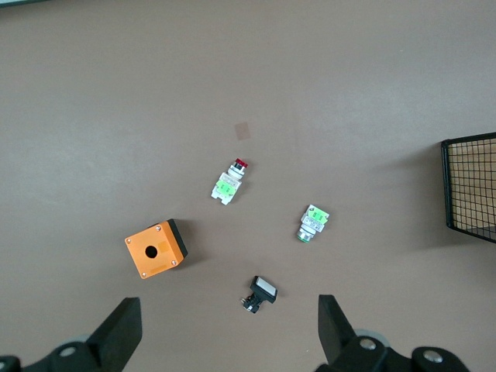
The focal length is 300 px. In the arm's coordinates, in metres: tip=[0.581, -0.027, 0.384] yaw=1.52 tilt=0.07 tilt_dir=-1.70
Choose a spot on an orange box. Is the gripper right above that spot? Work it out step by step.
Orange box: at (157, 249)
Spot straight below the gripper: (260, 205)
Error right in the image: about -0.173 m
Error up in the image: about -0.065 m
Image right, in the arm's axes = (cos(yaw), sin(yaw)) = (cos(1.52), sin(1.52)) = (0.051, 0.999)
Image up, in the arm's axes = (-sin(yaw), cos(yaw)) = (-0.999, 0.051)
Move = error right * image right + error up * image up = -0.173 * (0.051, 0.999) + (-0.065) * (-0.999, 0.051) = (0.056, -0.176) m
New position = tip + move = (0.581, -0.027) + (0.056, -0.176) = (0.637, -0.203) m
Length of the move = sqrt(0.056^2 + (-0.176)^2) = 0.185 m
Lined up (within 0.02 m)? 0.185 >= 0.02, so no
